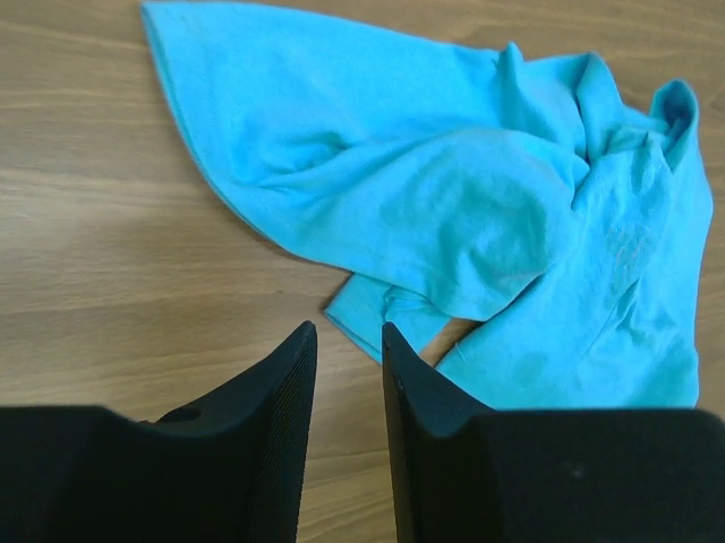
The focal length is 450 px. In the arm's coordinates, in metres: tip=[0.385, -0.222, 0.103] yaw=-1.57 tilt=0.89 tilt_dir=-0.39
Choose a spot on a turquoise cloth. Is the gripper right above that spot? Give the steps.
Turquoise cloth: pixel (489, 187)
Where the gripper would land: (283, 303)
Offset right in the picture ≈ 0.089 m
Offset up in the picture ≈ 0.057 m
Picture right, in the arm's axes = (cos(yaw), sin(yaw)) = (cos(-1.57), sin(-1.57)) = (0.001, -1.000)
Picture up, in the arm's axes = (-sin(yaw), cos(yaw)) = (1.000, 0.001)
Move = offset right × picture right + offset up × picture up = 0.089 × (0.001, -1.000) + 0.057 × (1.000, 0.001) = (0.057, -0.089) m
New position = tip + move = (0.385, -0.222) + (0.057, -0.089) = (0.442, -0.311) m
Distance to move = √(0.057² + (-0.089)²) = 0.106 m
Lined up (within 0.02 m)? 0.106 ≥ 0.02, so no
